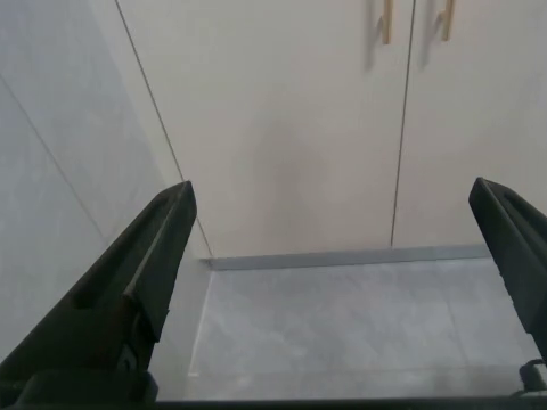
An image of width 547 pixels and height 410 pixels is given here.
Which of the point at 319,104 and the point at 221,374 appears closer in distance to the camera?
the point at 319,104

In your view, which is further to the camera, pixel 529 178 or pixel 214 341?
pixel 214 341

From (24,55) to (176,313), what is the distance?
50.5cm

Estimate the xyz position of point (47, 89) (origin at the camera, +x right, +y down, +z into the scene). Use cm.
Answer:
(-26.2, -13.4, 46.0)

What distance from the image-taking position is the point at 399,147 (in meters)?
0.626

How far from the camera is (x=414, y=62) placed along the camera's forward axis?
530 mm

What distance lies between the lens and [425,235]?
2.487ft

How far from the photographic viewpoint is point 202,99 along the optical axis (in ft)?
1.946

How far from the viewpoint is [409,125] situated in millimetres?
598

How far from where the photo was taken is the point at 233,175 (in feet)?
2.248

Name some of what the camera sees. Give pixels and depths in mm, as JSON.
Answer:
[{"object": "cupboard doors", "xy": [285, 114], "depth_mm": 601}]

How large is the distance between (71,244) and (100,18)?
1.008 ft

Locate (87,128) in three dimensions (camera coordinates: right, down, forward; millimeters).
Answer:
(-246, -102, 521)

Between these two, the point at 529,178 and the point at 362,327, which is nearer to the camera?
the point at 529,178

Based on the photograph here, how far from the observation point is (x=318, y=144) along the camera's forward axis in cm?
63.2

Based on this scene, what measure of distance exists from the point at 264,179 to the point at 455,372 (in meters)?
0.528

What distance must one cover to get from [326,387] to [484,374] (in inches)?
12.24

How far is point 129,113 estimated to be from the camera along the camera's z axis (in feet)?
1.980
